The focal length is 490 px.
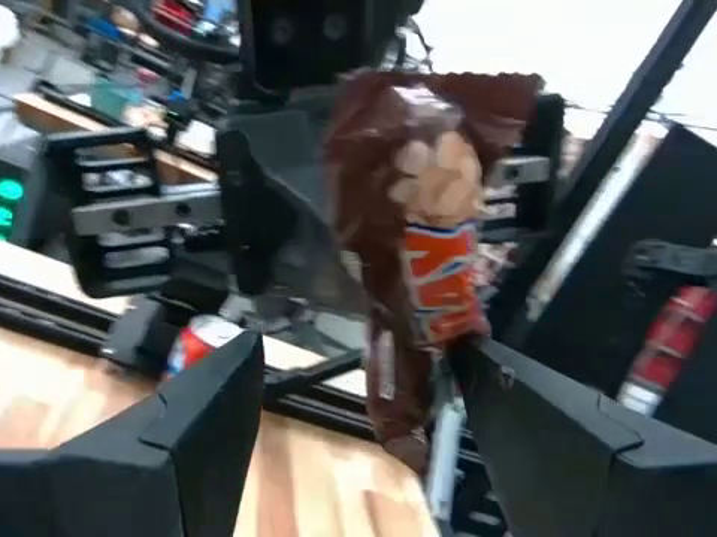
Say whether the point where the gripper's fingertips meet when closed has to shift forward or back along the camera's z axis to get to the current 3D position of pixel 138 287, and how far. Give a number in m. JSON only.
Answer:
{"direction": "forward", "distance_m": 0.063}

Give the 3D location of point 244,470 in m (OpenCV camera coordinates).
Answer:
(-0.020, 0.036, 0.085)

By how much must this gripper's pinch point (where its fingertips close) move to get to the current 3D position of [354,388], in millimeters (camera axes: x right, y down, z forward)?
(-9, 162, 624)

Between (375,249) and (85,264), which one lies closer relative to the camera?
(375,249)

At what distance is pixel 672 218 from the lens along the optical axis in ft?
6.87

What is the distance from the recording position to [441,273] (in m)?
0.09

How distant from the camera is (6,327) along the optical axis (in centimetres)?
50.5

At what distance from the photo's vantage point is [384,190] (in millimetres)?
80

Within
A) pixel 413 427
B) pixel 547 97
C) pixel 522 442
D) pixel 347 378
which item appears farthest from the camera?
pixel 347 378

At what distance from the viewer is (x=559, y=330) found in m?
2.16

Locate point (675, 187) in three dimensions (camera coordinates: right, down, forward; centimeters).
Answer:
(130.1, -33.4, 206.5)

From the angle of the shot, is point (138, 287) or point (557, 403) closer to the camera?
point (557, 403)

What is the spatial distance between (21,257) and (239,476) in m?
0.70

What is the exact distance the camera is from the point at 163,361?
0.55 m

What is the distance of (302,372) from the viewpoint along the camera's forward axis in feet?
2.00

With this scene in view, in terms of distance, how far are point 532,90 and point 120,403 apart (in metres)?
0.53

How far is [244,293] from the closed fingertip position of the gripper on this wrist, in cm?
7.0

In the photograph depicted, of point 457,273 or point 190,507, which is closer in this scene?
point 190,507

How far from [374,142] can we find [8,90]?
524.2 cm

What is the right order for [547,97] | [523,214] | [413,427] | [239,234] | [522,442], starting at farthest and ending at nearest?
1. [523,214]
2. [547,97]
3. [239,234]
4. [413,427]
5. [522,442]

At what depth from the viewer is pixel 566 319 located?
2.15 m

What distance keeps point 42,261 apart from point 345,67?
635 millimetres

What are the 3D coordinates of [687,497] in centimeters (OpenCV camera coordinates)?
(3.3, 2.3, 5.0)

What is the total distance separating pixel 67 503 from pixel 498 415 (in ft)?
0.24

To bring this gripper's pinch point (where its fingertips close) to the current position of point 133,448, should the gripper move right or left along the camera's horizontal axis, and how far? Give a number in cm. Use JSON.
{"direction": "left", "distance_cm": 3.0}

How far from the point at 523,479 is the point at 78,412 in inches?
19.45

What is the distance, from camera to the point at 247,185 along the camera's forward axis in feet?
0.49
